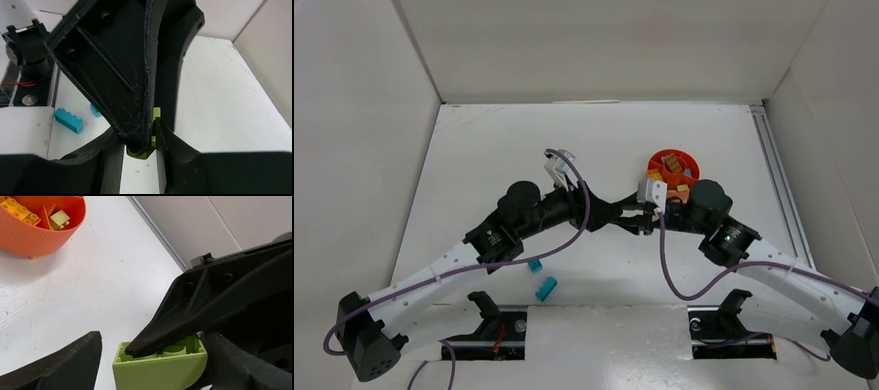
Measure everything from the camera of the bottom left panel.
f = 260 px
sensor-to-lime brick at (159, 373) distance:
5.2 inches
